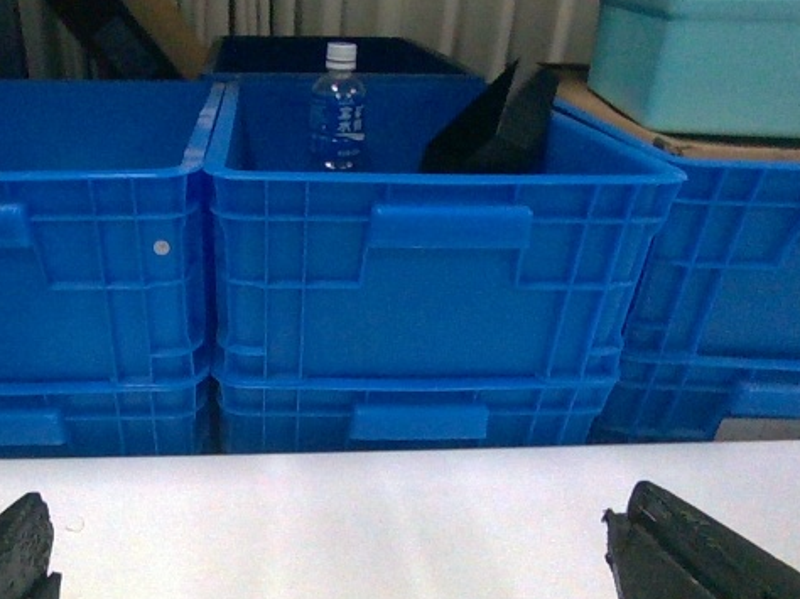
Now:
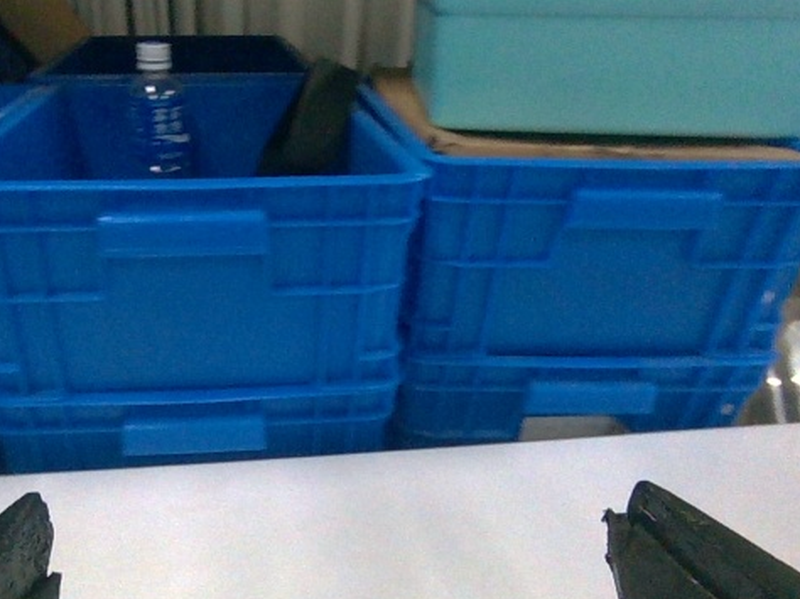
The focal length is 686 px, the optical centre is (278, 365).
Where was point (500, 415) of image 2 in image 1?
[700, 415]
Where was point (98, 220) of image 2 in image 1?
[373, 211]
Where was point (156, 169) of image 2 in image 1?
[328, 166]
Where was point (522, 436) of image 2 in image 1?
[718, 436]
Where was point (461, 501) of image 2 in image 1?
[693, 496]
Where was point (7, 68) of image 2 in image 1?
[138, 66]
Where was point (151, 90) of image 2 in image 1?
[334, 89]
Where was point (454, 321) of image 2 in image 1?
[672, 320]
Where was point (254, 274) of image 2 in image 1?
[504, 267]
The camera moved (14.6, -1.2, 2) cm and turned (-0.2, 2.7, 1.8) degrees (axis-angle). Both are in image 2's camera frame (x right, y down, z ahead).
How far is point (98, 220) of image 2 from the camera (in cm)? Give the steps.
Same point in image 1: (373, 211)
Lens distortion: small
Corrected for the turn = (373, 211) rotated by (0.2, -2.7, -1.8) degrees = (335, 207)
Shift in x = 335 - 98 = 237 px
Pixels from centre = 335 - 278 = 57 px
Depth = (focal length * move right - pixels from centre * move ahead) / shift = (686 * 14.6 - 57 * 2) / 237 = (10015.6 - 114) / 237 = 9901.6 / 237 = 41.8 cm
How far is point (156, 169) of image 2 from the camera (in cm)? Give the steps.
Same point in image 1: (328, 166)
Lens distortion: small
Corrected for the turn = (328, 166) rotated by (0.2, -2.7, -1.8) degrees = (289, 163)
Shift in x = 289 - 156 = 133 px
Pixels from centre = 289 - 278 = 11 px
Depth = (focal length * move right - pixels from centre * move ahead) / shift = (686 * 14.6 - 11 * 2) / 133 = (10015.6 - 22) / 133 = 9993.6 / 133 = 75.1 cm
